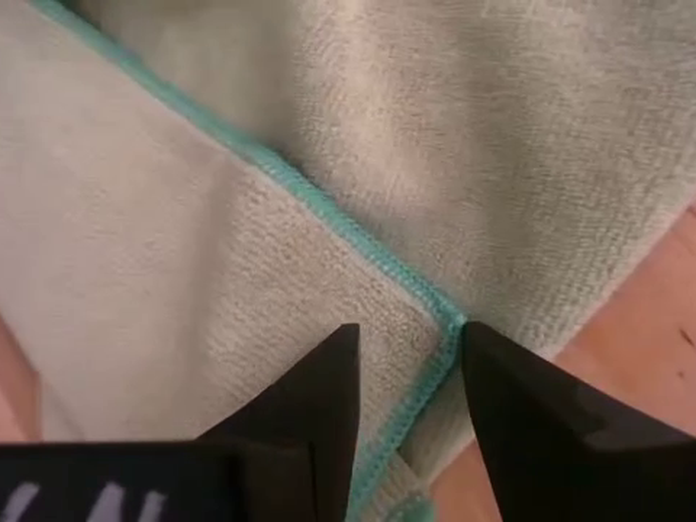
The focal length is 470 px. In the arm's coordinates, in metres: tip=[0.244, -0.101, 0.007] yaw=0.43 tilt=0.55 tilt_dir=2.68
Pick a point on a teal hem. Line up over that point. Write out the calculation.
Teal hem: pixel (371, 461)
Where the gripper would land: (433, 336)
Offset right in the picture ≈ -0.017 m
Offset up in the picture ≈ -0.034 m
Picture right, in the arm's axes = (cos(yaw), sin(yaw)) = (cos(0.43), sin(0.43)) = (0.909, 0.417)
Picture up, in the arm's axes = (-sin(yaw), cos(yaw)) = (-0.417, 0.909)
Move = offset right × picture right + offset up × picture up = -0.017 × (0.909, 0.417) + (-0.034) × (-0.417, 0.909) = (-0.001, -0.038) m
Target = tip + move = (0.244, -0.101) + (-0.001, -0.038) = (0.243, -0.139) m
Distance to move = √((-0.001)² + (-0.038)²) = 0.038 m
Lined up already (within 0.02 m)? 0.038 ≥ 0.02, so no
